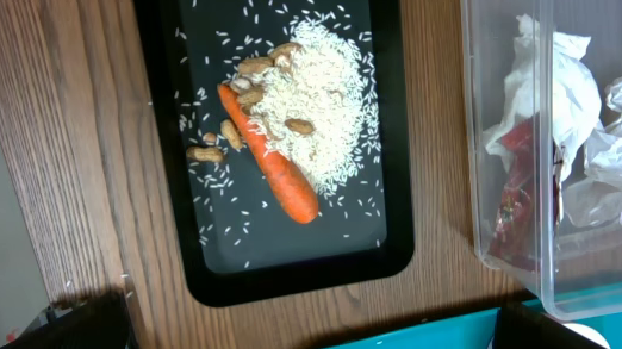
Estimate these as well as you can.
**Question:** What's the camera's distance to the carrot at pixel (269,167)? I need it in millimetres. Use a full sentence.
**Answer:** The estimated depth of the carrot at pixel (269,167) from the camera is 305 millimetres.

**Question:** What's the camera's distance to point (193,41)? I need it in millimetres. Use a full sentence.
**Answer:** The estimated depth of point (193,41) from the camera is 300 millimetres.

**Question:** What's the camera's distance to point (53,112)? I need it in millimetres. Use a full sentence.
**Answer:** The estimated depth of point (53,112) from the camera is 293 millimetres.

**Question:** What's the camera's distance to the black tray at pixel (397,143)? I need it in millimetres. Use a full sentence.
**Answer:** The estimated depth of the black tray at pixel (397,143) from the camera is 341 millimetres.

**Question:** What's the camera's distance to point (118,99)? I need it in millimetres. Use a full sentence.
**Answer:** The estimated depth of point (118,99) from the camera is 299 millimetres.

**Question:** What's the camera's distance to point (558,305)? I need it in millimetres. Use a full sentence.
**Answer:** The estimated depth of point (558,305) from the camera is 275 millimetres.

